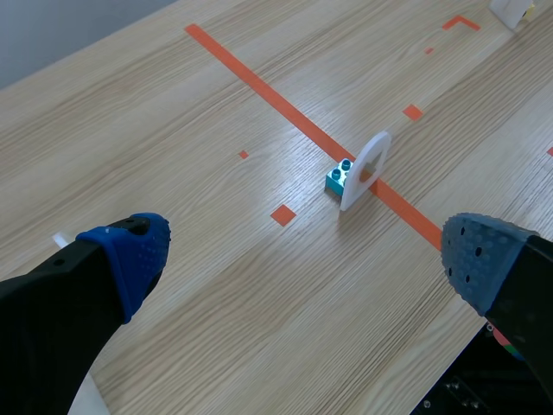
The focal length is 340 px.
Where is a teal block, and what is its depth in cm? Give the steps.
Pixel: (337, 176)
Edges: (332, 191), (342, 160)
Size in the image = sqrt((342 - 332)**2 + (191 - 160)**2) = 33 px
True size ~ 3.4 cm
Distance = focal length * true size / size in the image = 340 * 3.4 / 33 = 35.0 cm
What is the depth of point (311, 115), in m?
0.42
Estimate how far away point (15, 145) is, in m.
0.40
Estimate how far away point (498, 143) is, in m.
0.40
